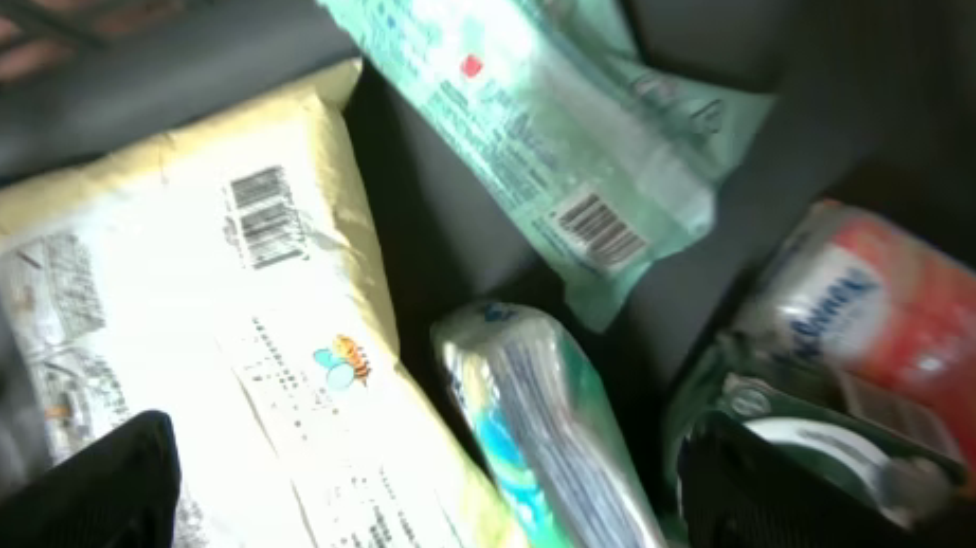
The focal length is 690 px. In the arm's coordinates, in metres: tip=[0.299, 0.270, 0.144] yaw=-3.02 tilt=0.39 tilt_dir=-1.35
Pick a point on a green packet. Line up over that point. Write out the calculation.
Green packet: at (602, 142)
Going straight down, the gripper lands at: (435, 292)
Error right in the image ~ 0.044 m
Error up in the image ~ 0.046 m
Image right, in the arm's axes = (cos(yaw), sin(yaw)) = (cos(-3.02), sin(-3.02)) = (-0.993, -0.121)
Image up, in the arm's axes = (-sin(yaw), cos(yaw)) = (0.121, -0.993)
Move = error right * image right + error up * image up = 0.044 * (-0.993, -0.121) + 0.046 * (0.121, -0.993) = (-0.038, -0.051) m
New position = tip + move = (0.299, 0.270) + (-0.038, -0.051) = (0.261, 0.219) m
Length of the move = sqrt((-0.038)**2 + (-0.051)**2) = 0.064 m
Lined up to begin with (within 0.02 m)? 0.064 >= 0.02, so no
